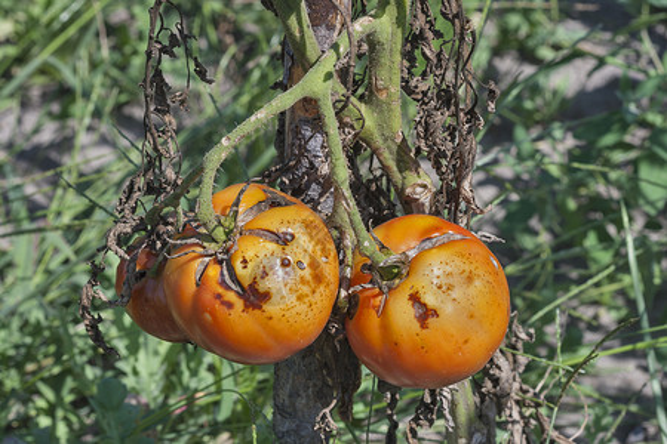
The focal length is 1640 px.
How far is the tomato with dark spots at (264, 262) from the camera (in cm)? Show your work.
Edge pixels: (251, 183), (250, 364)
Actual size ≈ 8.2 cm
Size in the image = √((251 − 250)² + (364 − 183)²) = 181 px
Distance from the camera = focal length × actual size / size in the image = 1640 × 8.2 / 181 = 74.3 cm
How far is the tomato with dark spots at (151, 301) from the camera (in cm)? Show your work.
Edge pixels: (143, 248), (179, 342)
Actual size ≈ 4.9 cm
Size in the image = √((179 − 143)² + (342 − 248)²) = 101 px
Distance from the camera = focal length × actual size / size in the image = 1640 × 4.9 / 101 = 79.6 cm
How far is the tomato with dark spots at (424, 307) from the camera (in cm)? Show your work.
Edge pixels: (425, 214), (425, 388)
Actual size ≈ 8.0 cm
Size in the image = 388 − 214 = 174 px
Distance from the camera = focal length × actual size / size in the image = 1640 × 8.0 / 174 = 75.4 cm
